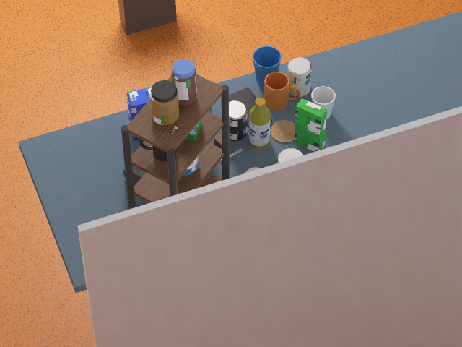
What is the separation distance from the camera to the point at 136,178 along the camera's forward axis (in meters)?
4.328

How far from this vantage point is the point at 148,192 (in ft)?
13.669

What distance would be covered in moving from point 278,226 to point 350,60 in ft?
3.274

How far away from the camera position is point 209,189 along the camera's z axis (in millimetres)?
3626

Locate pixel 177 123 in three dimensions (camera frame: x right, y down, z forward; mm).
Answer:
(-145, -136, 3962)

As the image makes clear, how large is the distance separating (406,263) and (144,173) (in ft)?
2.661

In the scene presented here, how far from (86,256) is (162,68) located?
215.8cm

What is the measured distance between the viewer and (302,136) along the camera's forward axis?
4430mm

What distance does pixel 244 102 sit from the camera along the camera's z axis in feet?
14.971

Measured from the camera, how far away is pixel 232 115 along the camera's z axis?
439.8 cm

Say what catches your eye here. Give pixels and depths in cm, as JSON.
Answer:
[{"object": "cup", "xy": [324, 98], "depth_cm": 452.8}]

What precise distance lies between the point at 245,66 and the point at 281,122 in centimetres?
121.8

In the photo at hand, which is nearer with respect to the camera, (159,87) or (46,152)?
(159,87)

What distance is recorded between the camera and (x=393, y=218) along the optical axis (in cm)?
404.4

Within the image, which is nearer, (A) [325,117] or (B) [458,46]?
(A) [325,117]

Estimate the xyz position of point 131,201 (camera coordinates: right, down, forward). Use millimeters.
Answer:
(-284, 80, 4195)

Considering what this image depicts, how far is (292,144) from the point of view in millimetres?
4469

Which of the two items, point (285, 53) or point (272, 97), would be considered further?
point (285, 53)
